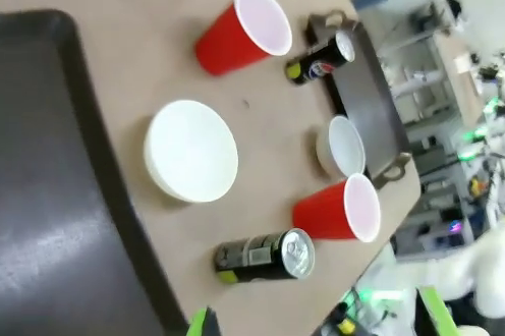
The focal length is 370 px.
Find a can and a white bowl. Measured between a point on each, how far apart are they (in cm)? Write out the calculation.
Can: at (281, 255), depth ≈ 37.5 cm
White bowl: at (190, 148), depth ≈ 41.2 cm
Offset across the image ≈ 15.4 cm
Depth offset = 41.2 - 37.5 = 3.7 cm
Distance = √(offset across the image² + depth offset²) = √(15.4² + 3.7²) = 15.8 cm
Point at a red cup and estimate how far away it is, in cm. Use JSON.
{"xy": [224, 46], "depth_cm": 45.5}
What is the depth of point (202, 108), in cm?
42.2
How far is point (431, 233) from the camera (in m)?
3.00
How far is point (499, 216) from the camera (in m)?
2.74
